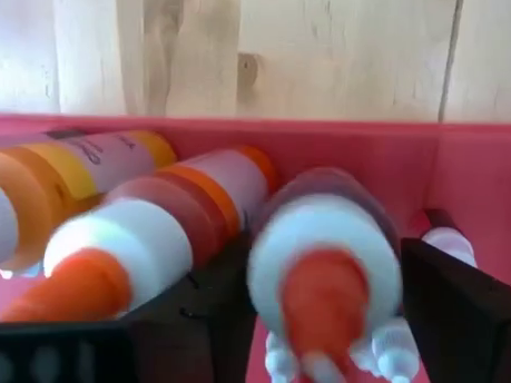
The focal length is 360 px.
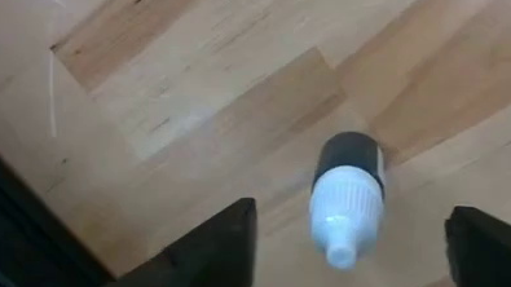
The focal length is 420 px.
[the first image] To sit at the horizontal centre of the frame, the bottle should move right.
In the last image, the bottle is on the right.
